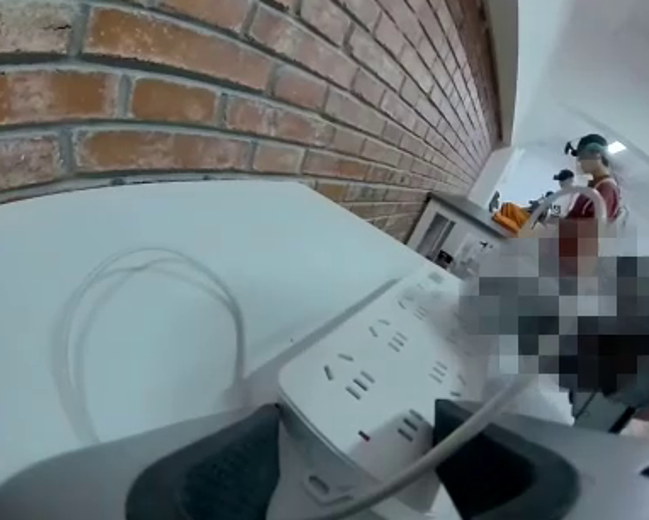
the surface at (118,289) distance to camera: 0.150 meters.
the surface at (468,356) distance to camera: 0.120 meters.
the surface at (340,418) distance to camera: 0.090 meters.
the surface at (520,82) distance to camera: 0.912 meters.
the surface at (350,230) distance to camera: 0.356 meters.
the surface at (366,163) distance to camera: 0.647 meters.
